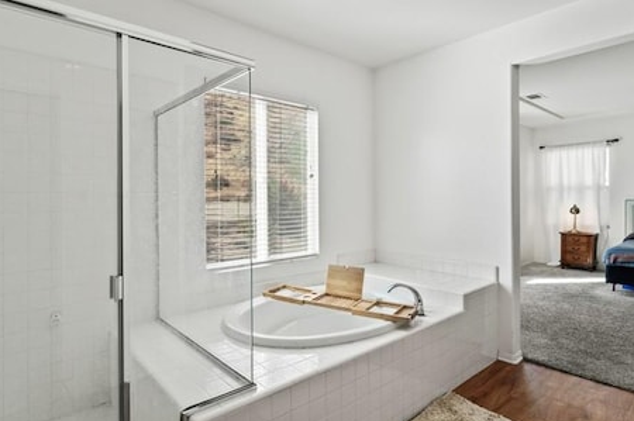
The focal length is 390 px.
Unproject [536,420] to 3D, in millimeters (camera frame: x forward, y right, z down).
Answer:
(2227, 1182, 1148)

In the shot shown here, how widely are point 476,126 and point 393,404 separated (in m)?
2.13

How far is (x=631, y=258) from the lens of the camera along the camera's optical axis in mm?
4929

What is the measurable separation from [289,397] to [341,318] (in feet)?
4.14

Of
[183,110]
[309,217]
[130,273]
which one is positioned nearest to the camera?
[130,273]

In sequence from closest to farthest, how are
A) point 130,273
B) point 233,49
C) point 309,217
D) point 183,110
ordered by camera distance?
point 130,273 → point 183,110 → point 233,49 → point 309,217

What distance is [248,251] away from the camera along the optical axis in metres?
2.06

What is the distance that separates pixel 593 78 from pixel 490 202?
2.62m

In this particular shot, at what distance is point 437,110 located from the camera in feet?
10.9

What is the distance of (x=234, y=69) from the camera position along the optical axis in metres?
1.83

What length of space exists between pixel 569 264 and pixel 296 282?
225 inches

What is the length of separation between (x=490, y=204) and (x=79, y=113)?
2.78 m

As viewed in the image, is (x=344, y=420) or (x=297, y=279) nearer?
(x=344, y=420)

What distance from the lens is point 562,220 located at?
709cm

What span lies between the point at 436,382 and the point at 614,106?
5.68 m

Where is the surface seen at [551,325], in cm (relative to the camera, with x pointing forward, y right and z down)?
(378, 214, 107)

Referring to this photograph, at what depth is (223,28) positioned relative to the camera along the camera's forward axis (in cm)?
259

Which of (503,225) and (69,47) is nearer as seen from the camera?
(69,47)

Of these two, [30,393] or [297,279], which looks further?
[297,279]

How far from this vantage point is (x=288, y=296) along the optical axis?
2.71 m

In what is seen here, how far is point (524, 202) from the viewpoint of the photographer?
7.17 metres

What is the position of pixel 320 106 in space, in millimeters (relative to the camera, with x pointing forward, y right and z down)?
(3268, 13, -874)

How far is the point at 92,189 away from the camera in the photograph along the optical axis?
1.62 m
